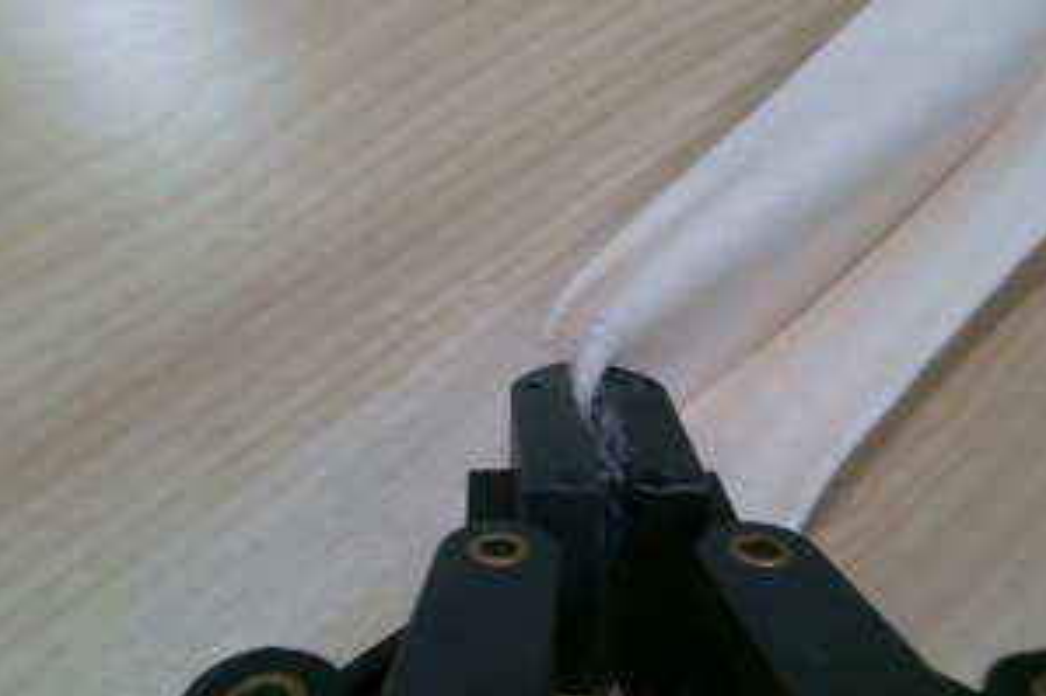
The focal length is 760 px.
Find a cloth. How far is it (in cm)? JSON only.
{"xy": [781, 288], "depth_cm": 12.2}
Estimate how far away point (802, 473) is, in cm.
10.7
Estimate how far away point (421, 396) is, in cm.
12.7
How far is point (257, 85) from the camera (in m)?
0.154
